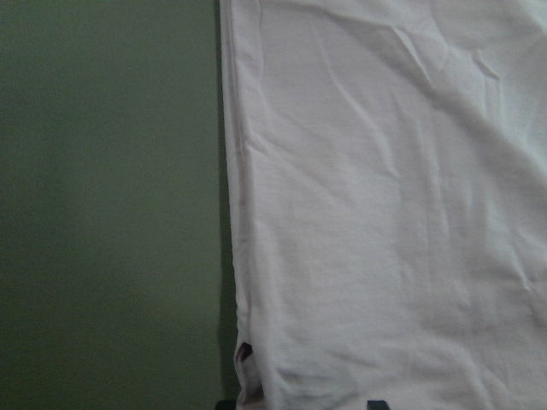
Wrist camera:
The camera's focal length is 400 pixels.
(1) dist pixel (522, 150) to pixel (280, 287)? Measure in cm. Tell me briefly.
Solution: Pixel (522, 150) and pixel (280, 287) sit about 14.0 centimeters from each other.
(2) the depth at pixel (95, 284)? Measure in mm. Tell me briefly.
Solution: The estimated depth of pixel (95, 284) from the camera is 167 millimeters.
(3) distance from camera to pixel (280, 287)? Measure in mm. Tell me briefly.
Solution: The depth of pixel (280, 287) is 173 millimeters.
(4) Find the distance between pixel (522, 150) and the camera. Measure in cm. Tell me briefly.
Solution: The range from the camera to pixel (522, 150) is 19.9 centimeters.
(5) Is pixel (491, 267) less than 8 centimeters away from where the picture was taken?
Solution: no
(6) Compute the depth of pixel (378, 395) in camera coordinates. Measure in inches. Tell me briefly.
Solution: Seen from the camera, pixel (378, 395) lies at a depth of 6.6 inches.
